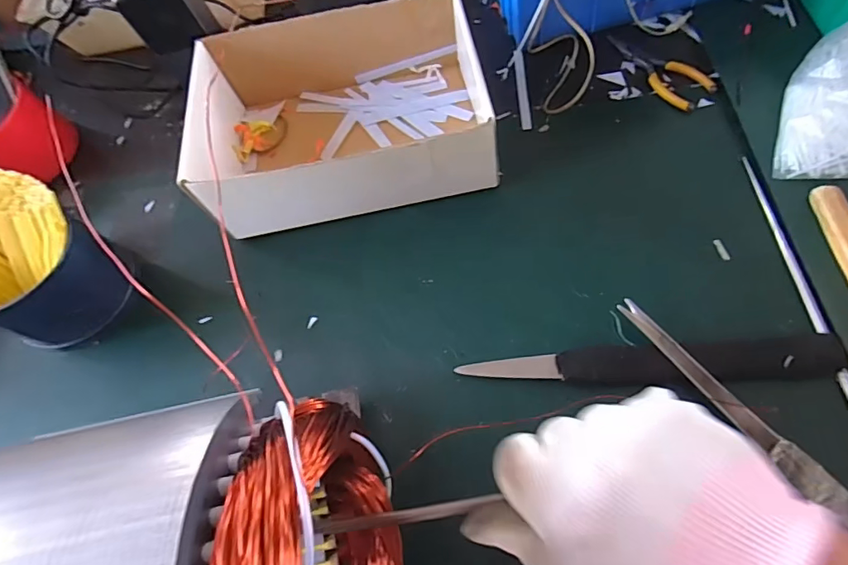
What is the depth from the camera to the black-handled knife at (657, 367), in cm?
35.3
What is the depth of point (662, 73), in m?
0.473
